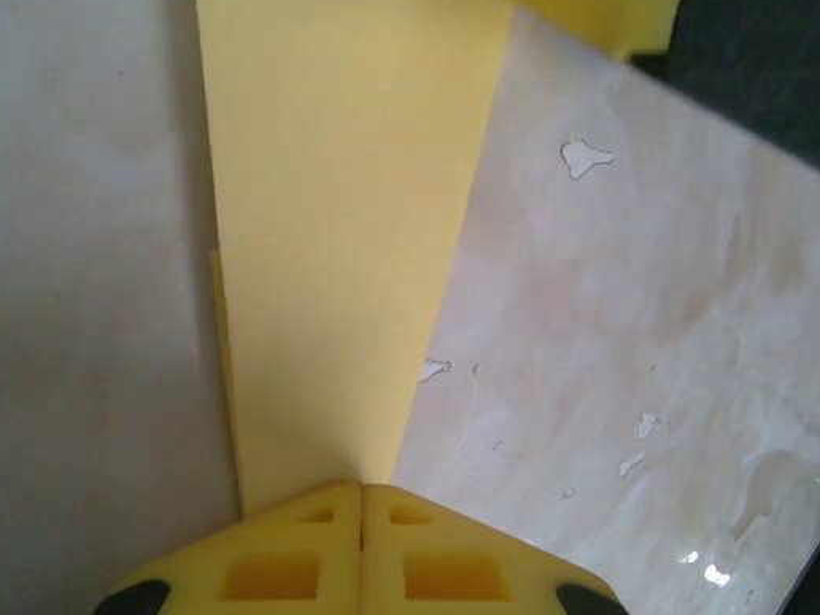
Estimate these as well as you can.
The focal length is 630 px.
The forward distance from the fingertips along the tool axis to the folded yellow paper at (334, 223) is 0.8 cm.
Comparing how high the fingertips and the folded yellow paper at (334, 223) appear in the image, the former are lower.
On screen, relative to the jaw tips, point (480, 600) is lower.
